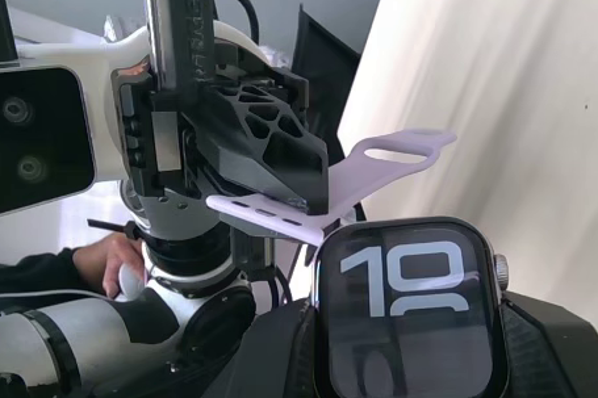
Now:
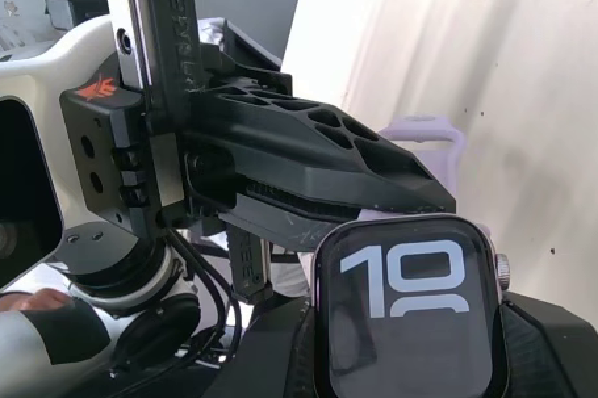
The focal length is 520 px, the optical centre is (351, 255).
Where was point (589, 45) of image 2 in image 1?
out of view
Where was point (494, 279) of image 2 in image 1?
on the gripper
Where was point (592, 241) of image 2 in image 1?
out of view
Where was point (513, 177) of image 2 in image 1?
out of view
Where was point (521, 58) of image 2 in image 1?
out of view
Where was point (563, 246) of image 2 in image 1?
out of view
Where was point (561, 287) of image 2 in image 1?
out of view
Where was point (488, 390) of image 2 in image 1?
on the gripper
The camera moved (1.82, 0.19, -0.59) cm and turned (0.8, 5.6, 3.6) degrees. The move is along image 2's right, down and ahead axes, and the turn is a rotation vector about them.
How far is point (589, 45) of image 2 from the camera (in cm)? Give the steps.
Match in image 1: out of view, so can't triangulate
Depth by eye ≈ 15.6 cm
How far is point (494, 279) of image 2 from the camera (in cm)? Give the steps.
Match in image 1: it moves with the camera, so can't triangulate
Depth by eye ≈ 9.5 cm
